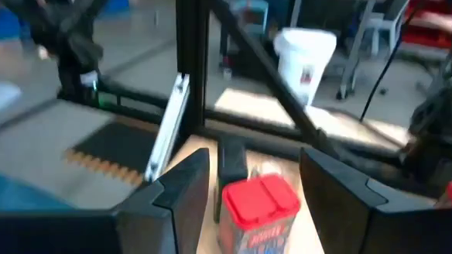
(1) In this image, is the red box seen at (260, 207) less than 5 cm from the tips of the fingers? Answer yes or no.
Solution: no
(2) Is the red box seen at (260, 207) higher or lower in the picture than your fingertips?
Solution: lower
